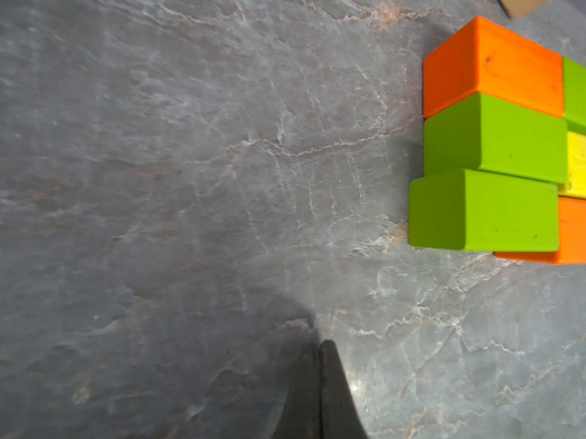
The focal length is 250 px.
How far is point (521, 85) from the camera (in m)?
0.11
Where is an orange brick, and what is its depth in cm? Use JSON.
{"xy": [487, 60], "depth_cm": 10.0}
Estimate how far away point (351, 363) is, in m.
0.10
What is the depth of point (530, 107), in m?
0.11
